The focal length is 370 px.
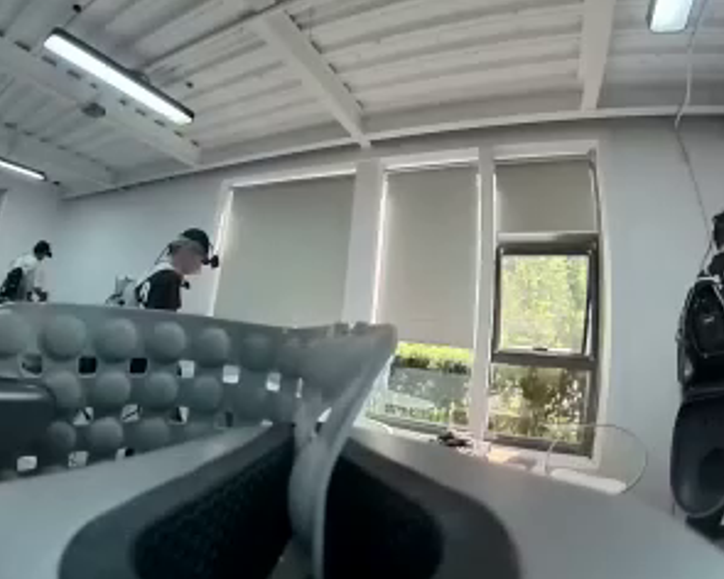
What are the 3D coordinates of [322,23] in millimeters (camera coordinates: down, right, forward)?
(-1547, -189, 1828)

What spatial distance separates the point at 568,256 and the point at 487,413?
1.252 meters

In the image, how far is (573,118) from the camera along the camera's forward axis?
2243mm

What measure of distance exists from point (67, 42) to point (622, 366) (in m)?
3.880

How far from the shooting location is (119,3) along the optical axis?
150.8 cm

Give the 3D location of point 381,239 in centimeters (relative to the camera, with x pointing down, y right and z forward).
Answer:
(-39.3, 16.1, 292.5)

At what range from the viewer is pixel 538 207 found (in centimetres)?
256.7

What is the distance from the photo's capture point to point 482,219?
2.623m

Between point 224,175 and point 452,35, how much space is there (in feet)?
8.695

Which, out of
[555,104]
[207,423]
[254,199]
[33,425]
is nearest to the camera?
[33,425]

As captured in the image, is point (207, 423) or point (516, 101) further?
point (516, 101)

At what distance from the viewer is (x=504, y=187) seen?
265.9 cm

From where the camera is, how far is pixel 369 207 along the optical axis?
292.4 cm

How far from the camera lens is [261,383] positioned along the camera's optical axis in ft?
0.708

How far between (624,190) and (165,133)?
3.831 metres

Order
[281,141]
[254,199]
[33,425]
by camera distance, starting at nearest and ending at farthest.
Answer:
[33,425], [281,141], [254,199]

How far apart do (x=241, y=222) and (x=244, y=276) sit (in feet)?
1.844

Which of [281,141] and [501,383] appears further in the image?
[281,141]

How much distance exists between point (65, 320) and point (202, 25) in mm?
2423

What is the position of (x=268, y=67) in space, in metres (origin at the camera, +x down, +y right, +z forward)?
(-1.531, -0.614, 2.222)

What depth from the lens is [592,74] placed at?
1.855 m

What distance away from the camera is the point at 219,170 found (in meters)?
3.627

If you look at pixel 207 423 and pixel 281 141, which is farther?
pixel 281 141
